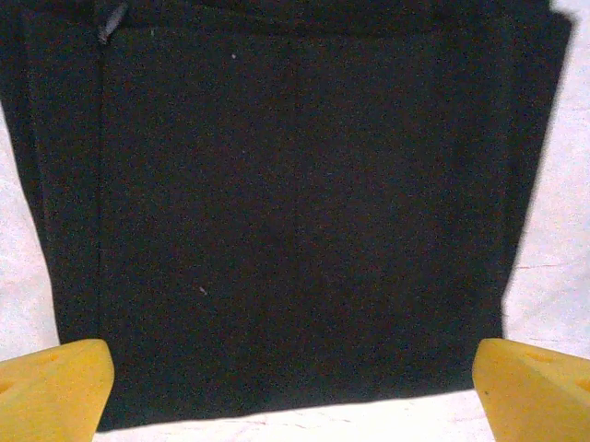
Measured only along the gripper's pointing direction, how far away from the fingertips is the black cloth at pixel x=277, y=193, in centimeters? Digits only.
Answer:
9.9
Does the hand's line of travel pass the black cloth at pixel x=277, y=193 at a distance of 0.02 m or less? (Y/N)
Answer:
Y
